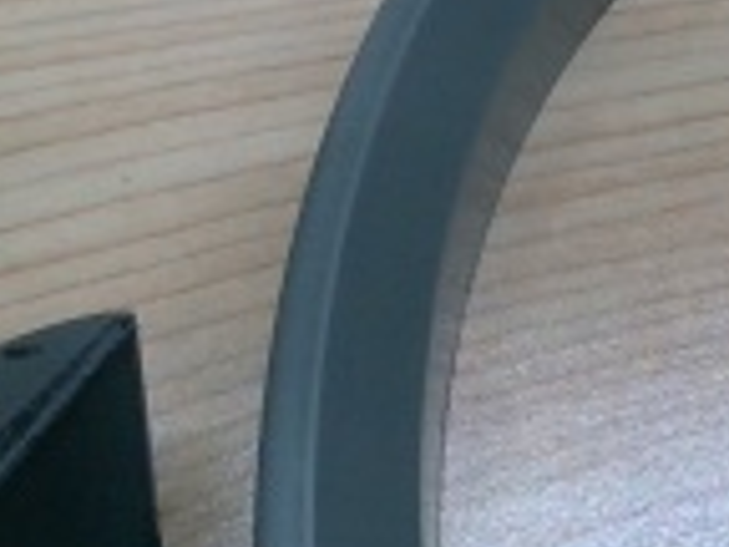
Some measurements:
In this image, the depth of pixel (169, 27) is roughly 5.4 in.
Measured from the camera, pixel (118, 438) is 3.4 in away.
Seen from the camera, pixel (296, 427) lies at a depth of 3.3 in.
In camera coordinates, pixel (523, 43) has a depth of 4.0 in.
Of the two, pixel (549, 255) and pixel (316, 372), the one nearest the camera is pixel (316, 372).
Along the camera's viewing axis, pixel (670, 397) is 4.2 in out.
